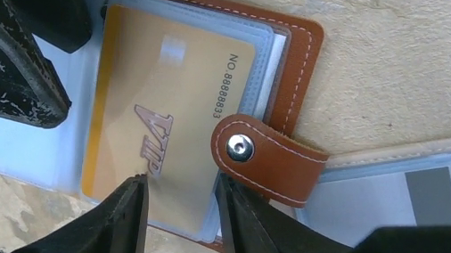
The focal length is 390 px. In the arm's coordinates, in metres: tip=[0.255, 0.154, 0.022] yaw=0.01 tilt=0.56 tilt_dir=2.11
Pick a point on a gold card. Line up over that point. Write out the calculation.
Gold card: at (175, 67)
Where the gripper would land: (185, 164)
Gap right in the picture ~ -0.005 m
Gap up in the picture ~ 0.038 m
Picture right, in the arm's axes = (cos(yaw), sin(yaw)) = (cos(0.01), sin(0.01)) = (1.000, 0.010)
Picture up, in the arm's axes = (-sin(yaw), cos(yaw)) = (-0.010, 1.000)
Move = gap right * picture right + gap up * picture up = -0.005 * (1.000, 0.010) + 0.038 * (-0.010, 1.000) = (-0.005, 0.038) m
Target = tip + move = (0.255, 0.154) + (-0.005, 0.038) = (0.250, 0.192) m
Distance to move = sqrt((-0.005)**2 + 0.038**2) = 0.038 m
Lined up already (within 0.02 m)? 0.038 >= 0.02, so no
